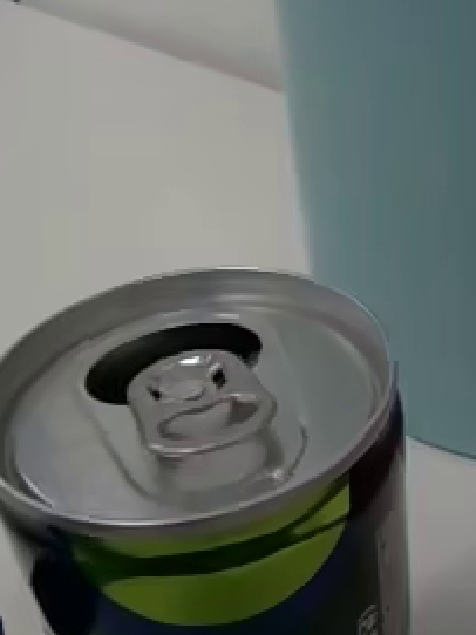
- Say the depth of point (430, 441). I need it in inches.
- 9.9 inches.
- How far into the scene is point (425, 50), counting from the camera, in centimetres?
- 19.5 centimetres.
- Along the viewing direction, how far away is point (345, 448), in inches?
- 3.9 inches.
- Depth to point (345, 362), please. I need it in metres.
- 0.114 metres.
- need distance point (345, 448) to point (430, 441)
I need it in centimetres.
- 15.9 centimetres.
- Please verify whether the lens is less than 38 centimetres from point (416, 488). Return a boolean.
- True
